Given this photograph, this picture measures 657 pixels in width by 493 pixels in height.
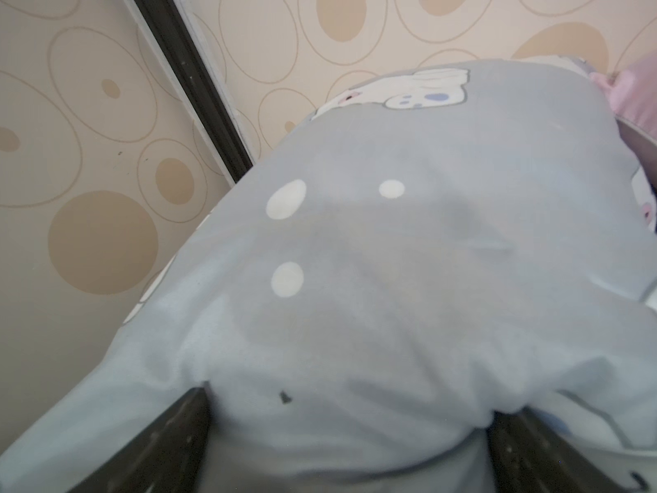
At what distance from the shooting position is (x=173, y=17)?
0.338 metres

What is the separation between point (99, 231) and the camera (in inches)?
11.77

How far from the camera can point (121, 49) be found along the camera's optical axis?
31.7cm

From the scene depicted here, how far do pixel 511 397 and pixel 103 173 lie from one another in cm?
38.0

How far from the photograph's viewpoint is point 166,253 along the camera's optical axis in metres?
0.362

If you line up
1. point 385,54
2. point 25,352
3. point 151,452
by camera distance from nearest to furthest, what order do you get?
point 151,452, point 25,352, point 385,54

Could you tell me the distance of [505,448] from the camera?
0.225ft

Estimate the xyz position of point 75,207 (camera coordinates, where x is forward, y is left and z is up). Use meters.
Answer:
(0.281, 0.241, 0.035)

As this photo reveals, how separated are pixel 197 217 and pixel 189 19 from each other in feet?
0.752

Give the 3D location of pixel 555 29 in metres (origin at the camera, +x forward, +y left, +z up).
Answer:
(0.247, -0.218, 0.194)

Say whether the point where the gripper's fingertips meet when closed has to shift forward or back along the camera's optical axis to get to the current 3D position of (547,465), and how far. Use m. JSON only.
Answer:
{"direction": "back", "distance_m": 0.040}

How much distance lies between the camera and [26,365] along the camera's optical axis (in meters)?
0.250

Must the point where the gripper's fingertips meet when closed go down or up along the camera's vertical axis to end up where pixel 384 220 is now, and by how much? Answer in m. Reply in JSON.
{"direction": "up", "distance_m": 0.059}

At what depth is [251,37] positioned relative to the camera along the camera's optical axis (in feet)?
1.123

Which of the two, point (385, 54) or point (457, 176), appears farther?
point (385, 54)

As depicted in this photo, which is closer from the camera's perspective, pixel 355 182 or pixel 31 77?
pixel 355 182

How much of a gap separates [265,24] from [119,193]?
24.5 cm

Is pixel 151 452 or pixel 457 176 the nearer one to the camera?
pixel 151 452

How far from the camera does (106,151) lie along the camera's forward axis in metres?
0.305

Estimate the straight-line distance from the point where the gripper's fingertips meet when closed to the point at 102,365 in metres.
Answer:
0.083

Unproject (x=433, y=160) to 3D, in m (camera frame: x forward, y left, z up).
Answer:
(0.113, -0.045, 0.034)

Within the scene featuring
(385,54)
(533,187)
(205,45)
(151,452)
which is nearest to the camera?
(151,452)

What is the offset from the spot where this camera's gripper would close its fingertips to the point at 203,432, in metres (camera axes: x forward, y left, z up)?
(-0.014, 0.042, 0.000)

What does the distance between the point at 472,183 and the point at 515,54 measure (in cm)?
26.9

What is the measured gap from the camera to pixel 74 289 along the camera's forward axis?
0.918ft

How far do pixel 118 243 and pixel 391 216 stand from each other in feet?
1.077

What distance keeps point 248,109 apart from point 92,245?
0.817ft
